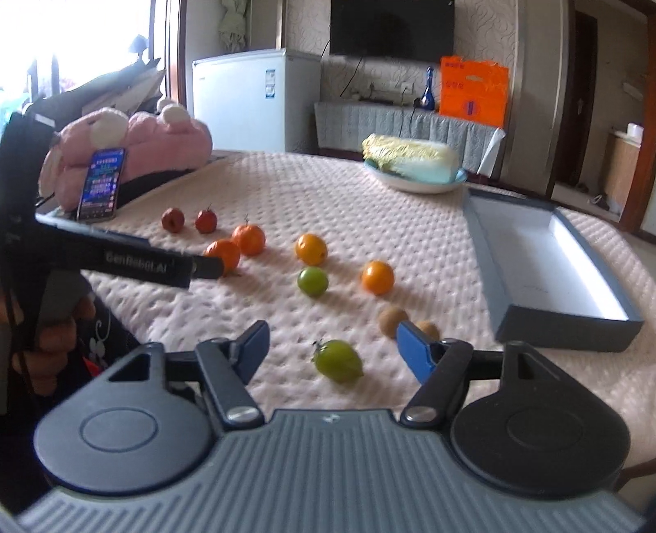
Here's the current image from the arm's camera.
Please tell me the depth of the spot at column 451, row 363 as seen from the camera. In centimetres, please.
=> 7.7 centimetres
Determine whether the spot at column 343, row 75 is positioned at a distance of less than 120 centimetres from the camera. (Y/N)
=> N
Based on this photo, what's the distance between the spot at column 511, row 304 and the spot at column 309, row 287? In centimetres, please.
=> 17.2 centimetres
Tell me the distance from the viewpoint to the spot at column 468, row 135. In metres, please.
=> 1.591 metres
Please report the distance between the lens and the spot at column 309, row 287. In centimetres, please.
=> 27.2 centimetres
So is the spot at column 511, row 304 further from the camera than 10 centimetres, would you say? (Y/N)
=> Y
